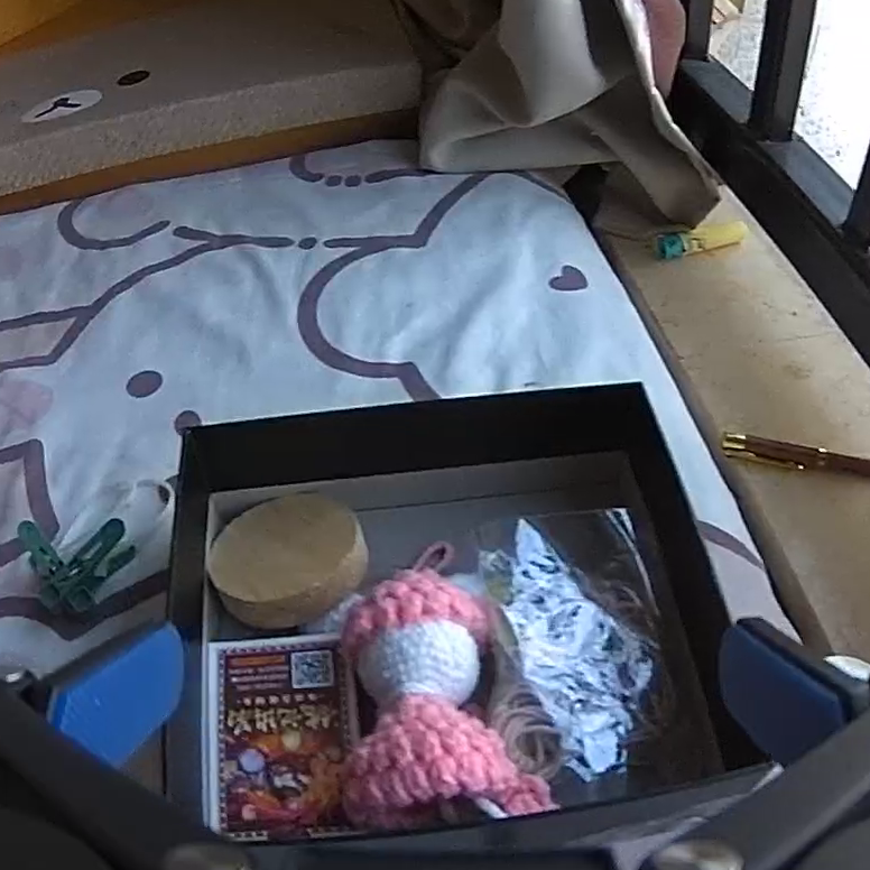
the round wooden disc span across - 0.065 m
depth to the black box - 0.374 m
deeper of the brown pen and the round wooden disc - The brown pen
